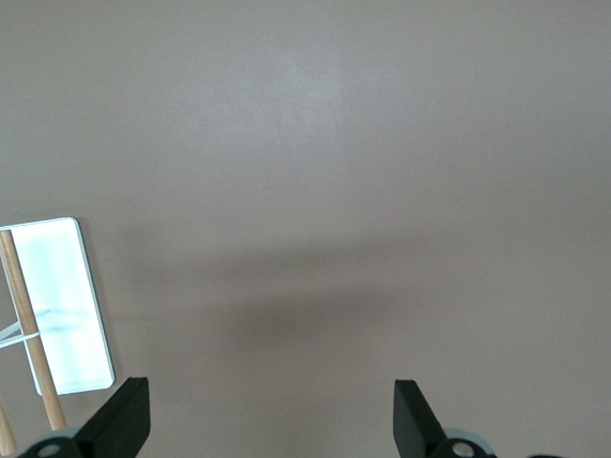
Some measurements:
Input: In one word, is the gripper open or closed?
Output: Open
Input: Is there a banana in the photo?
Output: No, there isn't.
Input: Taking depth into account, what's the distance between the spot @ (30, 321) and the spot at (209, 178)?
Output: about 26.0 centimetres
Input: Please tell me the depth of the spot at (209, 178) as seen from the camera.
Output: about 52.6 centimetres
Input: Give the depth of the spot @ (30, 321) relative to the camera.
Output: about 45.4 centimetres
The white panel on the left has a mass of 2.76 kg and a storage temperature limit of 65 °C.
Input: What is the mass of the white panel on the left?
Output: 2.76 kg
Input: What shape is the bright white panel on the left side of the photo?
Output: It is a rectangle with rounded corners.
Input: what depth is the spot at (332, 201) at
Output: about 53.4 centimetres
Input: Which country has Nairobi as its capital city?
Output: Nairobi is the capital of Kenya.
